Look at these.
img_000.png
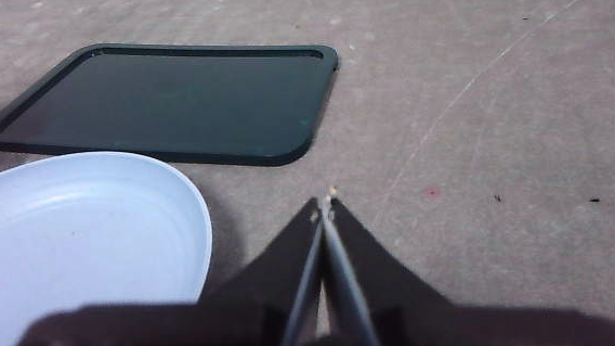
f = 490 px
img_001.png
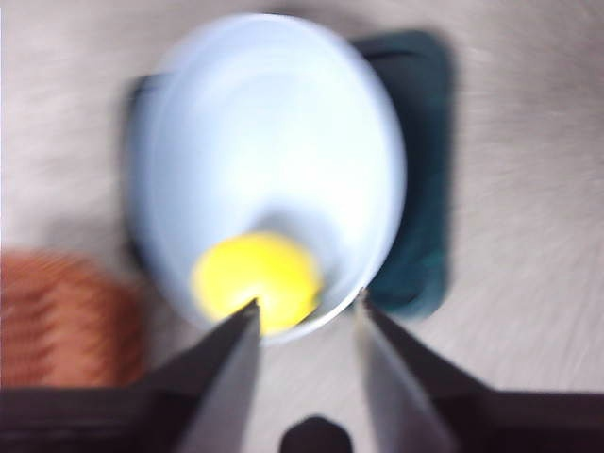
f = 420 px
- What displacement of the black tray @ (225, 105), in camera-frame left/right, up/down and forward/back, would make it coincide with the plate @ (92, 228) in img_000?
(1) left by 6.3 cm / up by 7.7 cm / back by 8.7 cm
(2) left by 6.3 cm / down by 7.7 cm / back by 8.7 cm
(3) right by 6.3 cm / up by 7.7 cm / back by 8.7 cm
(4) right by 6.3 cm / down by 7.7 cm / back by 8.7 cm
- (2) left by 6.3 cm / down by 7.7 cm / back by 8.7 cm
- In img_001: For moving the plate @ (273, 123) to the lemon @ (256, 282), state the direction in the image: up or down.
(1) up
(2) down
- (2) down
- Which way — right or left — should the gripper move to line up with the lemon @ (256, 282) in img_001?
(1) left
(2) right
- (1) left
